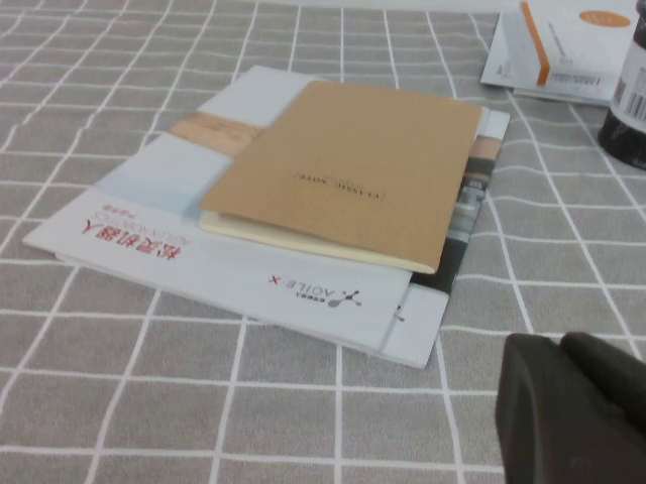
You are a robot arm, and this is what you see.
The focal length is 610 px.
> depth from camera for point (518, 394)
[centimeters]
~10.2 cm.
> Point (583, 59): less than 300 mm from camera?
No.
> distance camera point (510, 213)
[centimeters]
~38.3 cm.
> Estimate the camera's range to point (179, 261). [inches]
~13.1 in.
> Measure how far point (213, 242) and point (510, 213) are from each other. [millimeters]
~184 mm.
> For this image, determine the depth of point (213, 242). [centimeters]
~34.5 cm.
